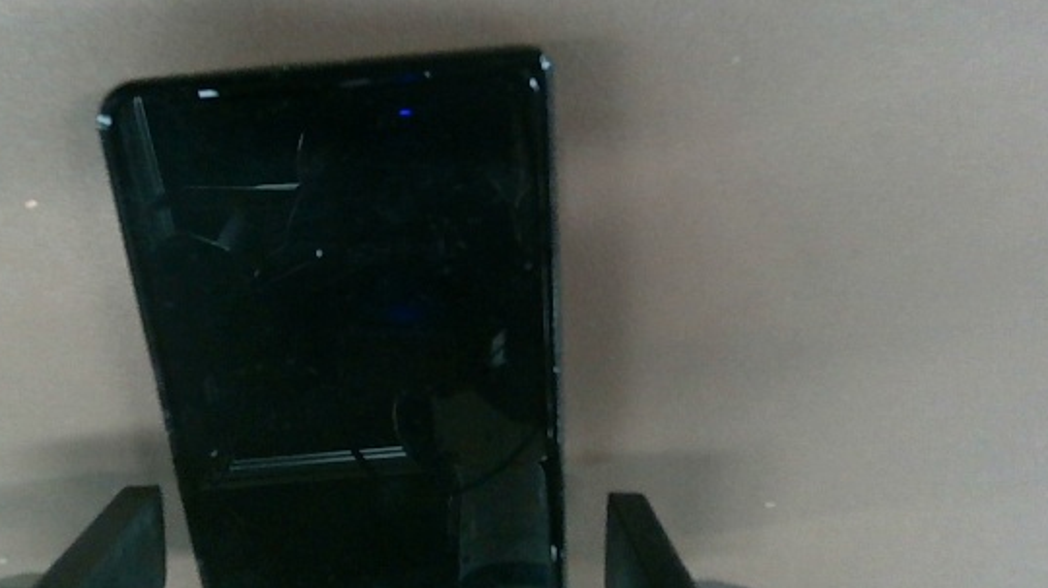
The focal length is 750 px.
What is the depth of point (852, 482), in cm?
15.8
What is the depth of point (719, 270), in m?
0.141
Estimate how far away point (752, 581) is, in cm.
16.6
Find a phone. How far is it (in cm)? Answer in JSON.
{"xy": [340, 224], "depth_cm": 11.8}
